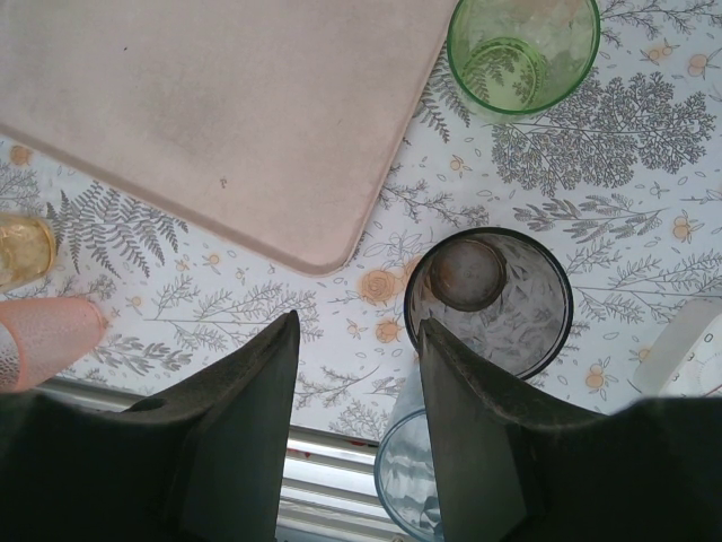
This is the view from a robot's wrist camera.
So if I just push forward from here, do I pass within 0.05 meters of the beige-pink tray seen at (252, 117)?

no

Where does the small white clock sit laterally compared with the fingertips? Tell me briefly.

Approximately 0.225 meters to the right.

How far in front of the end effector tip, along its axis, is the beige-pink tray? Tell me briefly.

Still 0.250 meters.

